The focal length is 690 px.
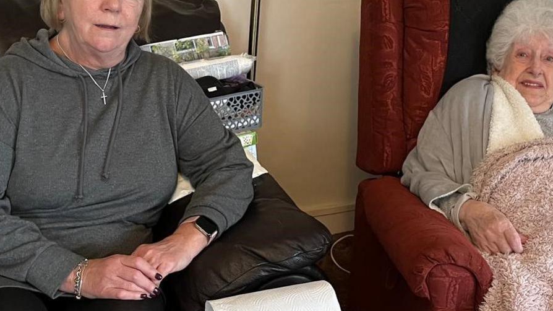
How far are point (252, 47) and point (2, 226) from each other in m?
0.95

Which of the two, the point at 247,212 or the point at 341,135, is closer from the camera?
the point at 247,212

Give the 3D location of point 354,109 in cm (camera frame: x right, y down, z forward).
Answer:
(29, -17, 257)

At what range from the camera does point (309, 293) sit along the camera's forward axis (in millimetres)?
1340

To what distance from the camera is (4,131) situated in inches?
55.1

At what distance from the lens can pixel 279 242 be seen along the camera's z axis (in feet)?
4.70

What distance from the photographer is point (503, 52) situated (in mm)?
1972

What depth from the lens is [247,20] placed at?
7.53 ft

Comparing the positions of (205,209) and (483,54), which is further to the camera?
(483,54)

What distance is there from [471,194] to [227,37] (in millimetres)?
825

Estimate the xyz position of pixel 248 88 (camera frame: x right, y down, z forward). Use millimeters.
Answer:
(-73, -180, 1844)

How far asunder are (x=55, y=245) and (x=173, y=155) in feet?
1.12

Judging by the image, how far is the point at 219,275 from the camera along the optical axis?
1.39 meters

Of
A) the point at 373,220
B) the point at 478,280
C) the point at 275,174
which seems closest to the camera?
the point at 478,280

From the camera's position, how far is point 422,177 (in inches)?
71.5

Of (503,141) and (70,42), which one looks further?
(503,141)

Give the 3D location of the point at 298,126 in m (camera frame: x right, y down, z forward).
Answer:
(0.08, -0.11, 2.52)

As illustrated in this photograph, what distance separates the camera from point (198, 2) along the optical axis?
2.01 meters

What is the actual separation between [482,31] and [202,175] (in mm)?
976

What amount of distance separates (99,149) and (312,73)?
1108mm

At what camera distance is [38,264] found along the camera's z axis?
4.46 feet

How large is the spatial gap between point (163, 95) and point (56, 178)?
0.98ft

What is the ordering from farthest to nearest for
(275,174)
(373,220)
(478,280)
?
(275,174) → (373,220) → (478,280)
